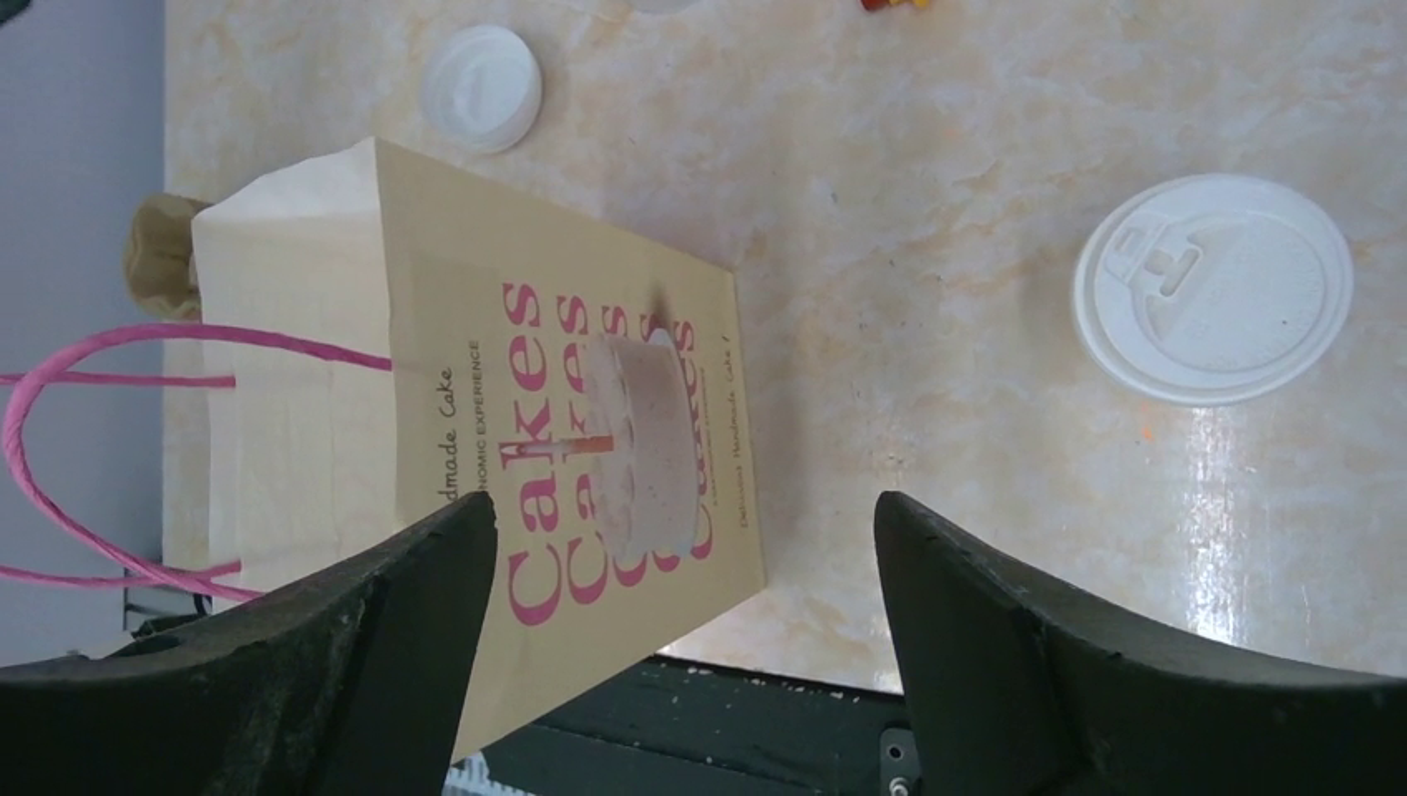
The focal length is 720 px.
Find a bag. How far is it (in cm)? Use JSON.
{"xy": [374, 252], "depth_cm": 25.4}
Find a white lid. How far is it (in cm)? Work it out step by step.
Location: (1213, 274)
Edges: (1212, 174), (1212, 405)
Apparent size = 405 − 174 = 231 px
Actual size ≈ 8.5 cm
Distance = focal length × actual size / apparent size = 720 × 8.5 / 231 = 26.5 cm
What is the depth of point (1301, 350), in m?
0.251
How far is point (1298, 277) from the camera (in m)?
0.253
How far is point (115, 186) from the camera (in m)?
0.766
